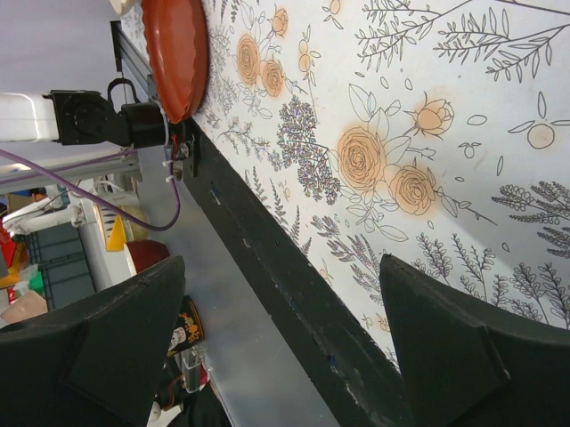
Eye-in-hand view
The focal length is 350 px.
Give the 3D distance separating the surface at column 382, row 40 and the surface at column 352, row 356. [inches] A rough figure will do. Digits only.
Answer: 9
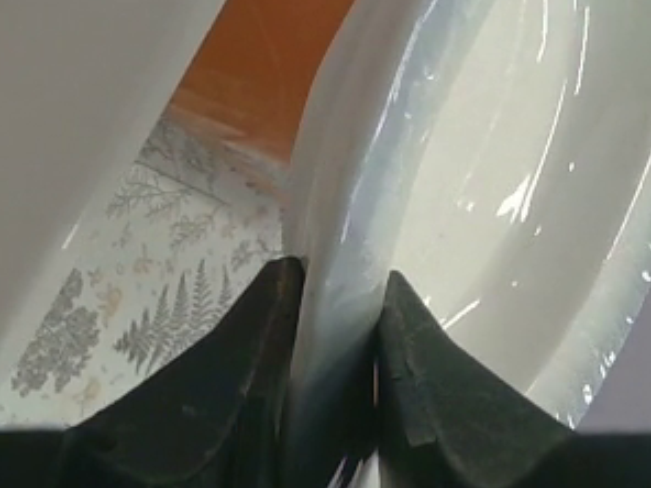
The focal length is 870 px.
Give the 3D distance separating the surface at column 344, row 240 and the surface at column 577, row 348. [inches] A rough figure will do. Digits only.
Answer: 5
